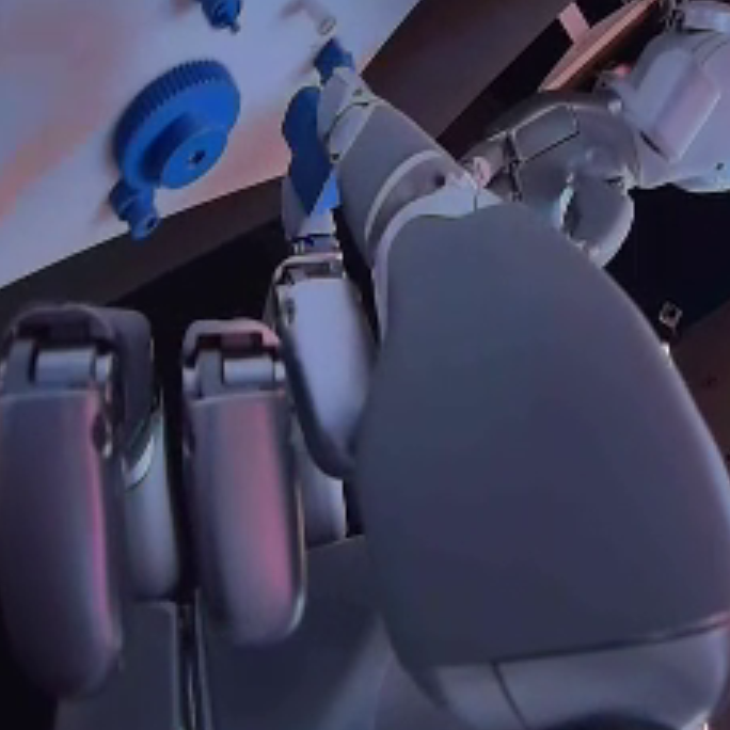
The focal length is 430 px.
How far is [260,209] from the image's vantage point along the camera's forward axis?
1.257 feet

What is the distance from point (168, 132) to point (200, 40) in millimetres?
34

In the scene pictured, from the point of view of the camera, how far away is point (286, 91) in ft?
0.741

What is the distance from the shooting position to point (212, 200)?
0.290 metres

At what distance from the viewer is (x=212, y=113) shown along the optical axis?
170 mm

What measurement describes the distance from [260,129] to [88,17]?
0.505 feet

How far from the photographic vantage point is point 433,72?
38.1 centimetres

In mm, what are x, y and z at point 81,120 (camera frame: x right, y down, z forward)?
(-108, -68, 132)

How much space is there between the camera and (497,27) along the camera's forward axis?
1.250 ft

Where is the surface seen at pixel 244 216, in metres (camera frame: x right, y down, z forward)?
(-0.108, -0.103, 0.367)

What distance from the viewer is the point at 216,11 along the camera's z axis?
11.8 cm

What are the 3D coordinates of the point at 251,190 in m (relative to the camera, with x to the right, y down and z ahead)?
(-0.092, -0.108, 0.326)

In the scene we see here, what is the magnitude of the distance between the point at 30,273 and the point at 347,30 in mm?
199

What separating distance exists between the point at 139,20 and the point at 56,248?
4.45 inches

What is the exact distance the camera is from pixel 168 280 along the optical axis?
0.340 meters

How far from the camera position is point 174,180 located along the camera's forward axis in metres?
0.180

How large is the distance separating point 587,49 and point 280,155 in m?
1.464

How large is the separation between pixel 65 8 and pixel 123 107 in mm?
55
